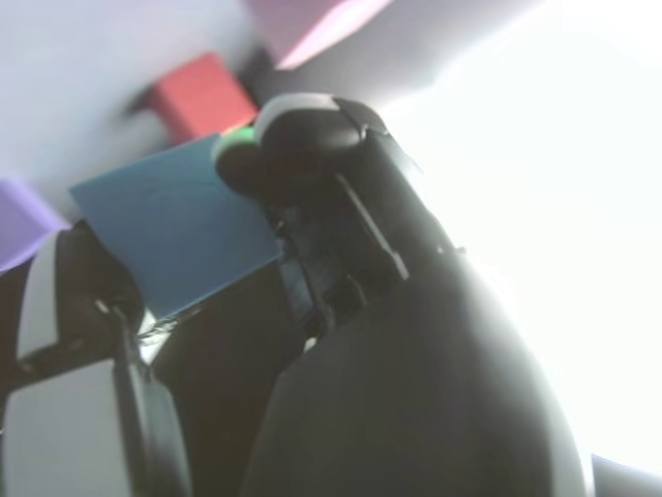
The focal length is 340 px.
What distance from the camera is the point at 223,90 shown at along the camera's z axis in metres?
0.32

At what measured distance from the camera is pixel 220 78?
1.037ft

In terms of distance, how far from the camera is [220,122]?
31.2cm
